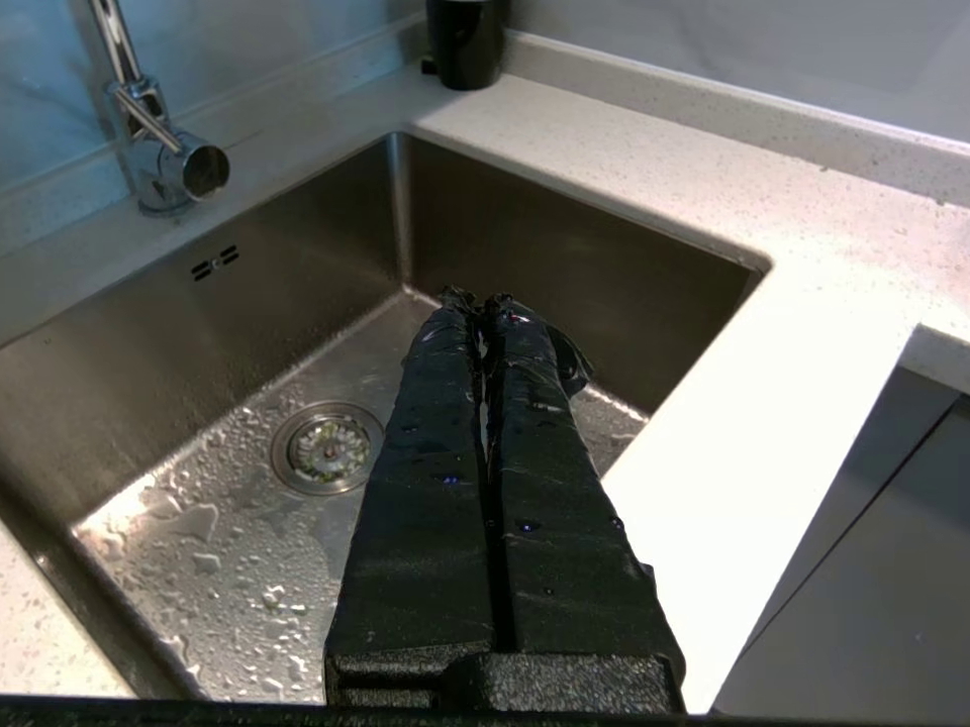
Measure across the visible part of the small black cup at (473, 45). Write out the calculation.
Actual size ~ 7.8 cm
Endpoints: (431, 45), (504, 45)
Size in pixels = 504 - 431 = 73 px
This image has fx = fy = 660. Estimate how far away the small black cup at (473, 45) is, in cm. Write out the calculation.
Distance = focal length * actual size / size in pixels = 660 * 7.8 / 73 = 70.5 cm
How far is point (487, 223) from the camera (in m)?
0.694
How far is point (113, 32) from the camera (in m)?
0.490
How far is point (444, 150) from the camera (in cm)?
67.9
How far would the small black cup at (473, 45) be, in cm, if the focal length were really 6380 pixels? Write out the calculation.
Distance = focal length * actual size / size in pixels = 6380 * 7.8 / 73 = 681.7 cm
